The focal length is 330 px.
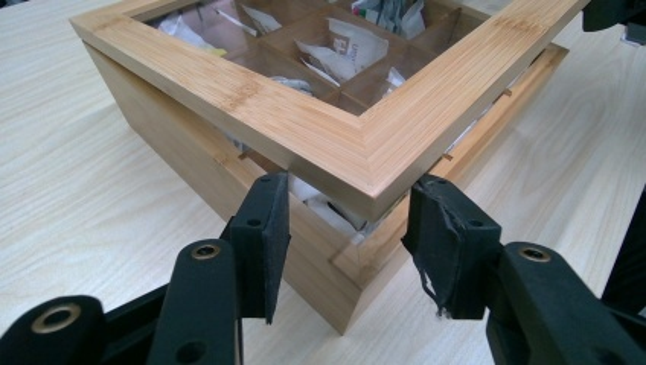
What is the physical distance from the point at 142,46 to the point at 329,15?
0.131 metres

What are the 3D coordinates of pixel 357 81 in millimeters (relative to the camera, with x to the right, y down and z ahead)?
(20, -59, 193)

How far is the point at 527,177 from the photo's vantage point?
251 millimetres

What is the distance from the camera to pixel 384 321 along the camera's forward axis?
18.4cm

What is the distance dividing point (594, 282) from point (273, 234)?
0.735 feet

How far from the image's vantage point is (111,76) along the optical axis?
0.210m

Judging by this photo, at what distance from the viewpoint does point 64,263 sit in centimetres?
19.6

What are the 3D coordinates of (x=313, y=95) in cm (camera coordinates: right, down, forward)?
(-0.6, -5.2, 19.5)

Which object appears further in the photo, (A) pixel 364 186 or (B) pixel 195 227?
(B) pixel 195 227

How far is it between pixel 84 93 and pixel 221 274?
30.9 cm

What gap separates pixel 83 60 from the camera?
31.6 cm

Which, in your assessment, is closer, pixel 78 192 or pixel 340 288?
pixel 340 288

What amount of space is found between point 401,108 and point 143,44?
14.6 cm

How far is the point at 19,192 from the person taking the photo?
0.736ft

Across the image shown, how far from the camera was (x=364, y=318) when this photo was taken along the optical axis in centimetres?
18.5

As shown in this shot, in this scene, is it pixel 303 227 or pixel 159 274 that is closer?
pixel 303 227

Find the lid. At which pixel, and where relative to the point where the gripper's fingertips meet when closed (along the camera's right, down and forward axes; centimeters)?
(335, 137), offset (-0.6, -2.0, -1.8)

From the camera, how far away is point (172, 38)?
0.174 metres
